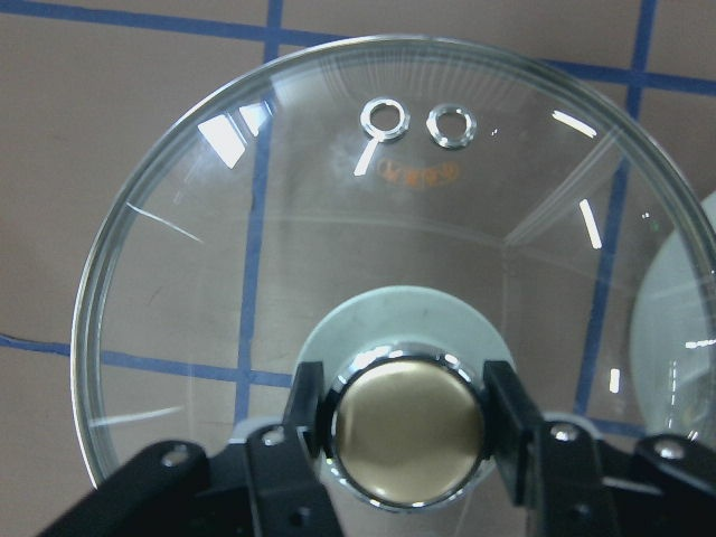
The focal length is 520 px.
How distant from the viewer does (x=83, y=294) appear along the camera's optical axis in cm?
19.1

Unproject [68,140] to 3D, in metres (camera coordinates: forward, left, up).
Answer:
(0.365, 0.209, 0.088)

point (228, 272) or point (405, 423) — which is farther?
point (228, 272)

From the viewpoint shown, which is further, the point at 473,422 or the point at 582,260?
the point at 582,260

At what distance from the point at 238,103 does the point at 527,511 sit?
16.1cm

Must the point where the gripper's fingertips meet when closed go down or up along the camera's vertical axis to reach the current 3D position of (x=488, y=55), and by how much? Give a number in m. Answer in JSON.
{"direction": "up", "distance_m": 0.115}

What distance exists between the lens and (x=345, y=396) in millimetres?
133

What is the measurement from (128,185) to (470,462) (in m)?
0.148

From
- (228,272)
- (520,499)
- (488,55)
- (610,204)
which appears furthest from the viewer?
(228,272)

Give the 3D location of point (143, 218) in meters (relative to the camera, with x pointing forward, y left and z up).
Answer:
(0.197, 0.084, 0.018)

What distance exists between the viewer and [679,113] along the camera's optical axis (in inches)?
13.39

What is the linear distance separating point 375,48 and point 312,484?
0.155 meters

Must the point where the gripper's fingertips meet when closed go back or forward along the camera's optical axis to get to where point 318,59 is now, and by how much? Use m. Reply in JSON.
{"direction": "forward", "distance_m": 0.034}

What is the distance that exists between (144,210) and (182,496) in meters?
0.129

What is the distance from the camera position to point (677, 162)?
1.130ft

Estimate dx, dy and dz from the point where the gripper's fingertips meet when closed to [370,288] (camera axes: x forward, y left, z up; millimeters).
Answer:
(194, 9, 24)

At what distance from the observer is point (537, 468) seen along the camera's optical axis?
99 millimetres

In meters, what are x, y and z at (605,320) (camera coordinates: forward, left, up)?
(0.353, -0.161, -0.037)

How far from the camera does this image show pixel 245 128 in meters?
0.207

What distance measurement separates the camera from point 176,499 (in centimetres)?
9.7

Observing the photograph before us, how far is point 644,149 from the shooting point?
7.32 inches

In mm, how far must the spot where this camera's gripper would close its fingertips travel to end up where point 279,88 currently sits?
126

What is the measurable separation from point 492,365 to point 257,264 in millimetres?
238

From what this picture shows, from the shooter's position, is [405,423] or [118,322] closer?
[405,423]

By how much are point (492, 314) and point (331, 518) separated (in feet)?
0.973

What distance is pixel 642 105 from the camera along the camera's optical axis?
1.118 feet

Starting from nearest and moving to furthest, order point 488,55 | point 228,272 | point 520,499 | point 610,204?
point 520,499
point 488,55
point 610,204
point 228,272
